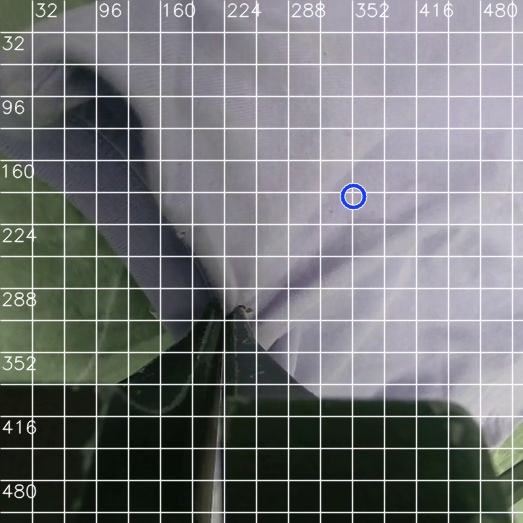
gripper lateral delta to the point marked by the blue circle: 5 cm to the right.
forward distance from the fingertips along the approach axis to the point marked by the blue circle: 4 cm.
